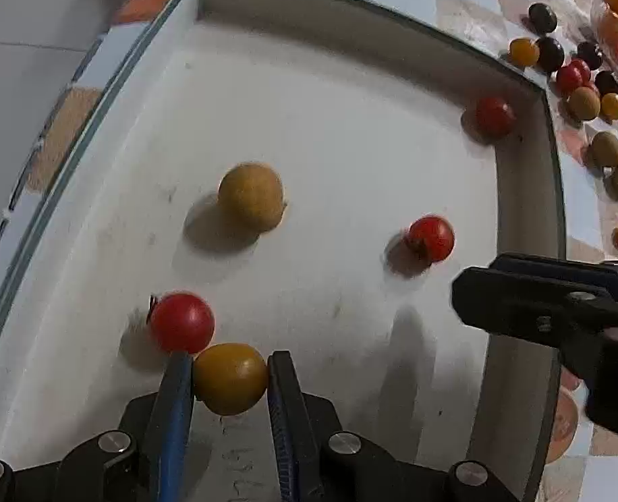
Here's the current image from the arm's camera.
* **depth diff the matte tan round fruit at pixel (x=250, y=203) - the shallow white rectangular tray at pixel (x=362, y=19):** -6 cm.
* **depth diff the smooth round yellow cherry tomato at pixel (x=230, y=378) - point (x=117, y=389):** -3 cm.
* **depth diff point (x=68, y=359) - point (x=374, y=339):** -3 cm.
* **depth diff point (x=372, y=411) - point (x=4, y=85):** -60 cm.
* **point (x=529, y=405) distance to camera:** 16 cm.
